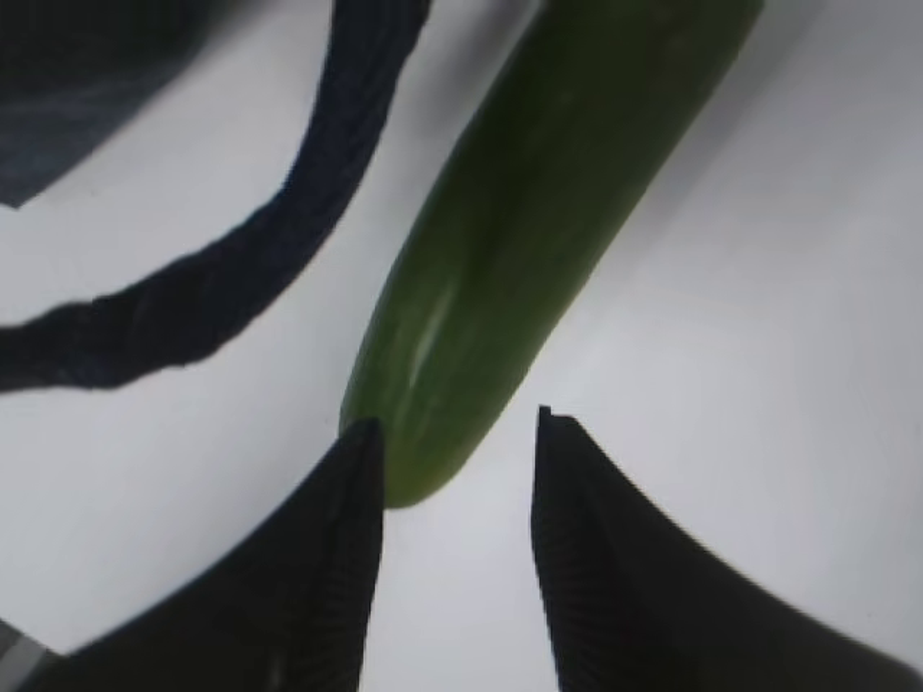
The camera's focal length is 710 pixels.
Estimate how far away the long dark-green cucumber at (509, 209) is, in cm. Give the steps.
Actual span ≈ 4.1 cm
Edge pixels: (444, 167), (595, 266)
Span in pixels = √((595 − 444)² + (266 − 167)²) = 181 px
Distance from the camera = focal length × actual span ÷ span in pixels = 710 × 4.1 ÷ 181 = 16.1 cm
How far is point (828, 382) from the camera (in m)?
0.20
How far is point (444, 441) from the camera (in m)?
0.18
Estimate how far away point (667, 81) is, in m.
0.14
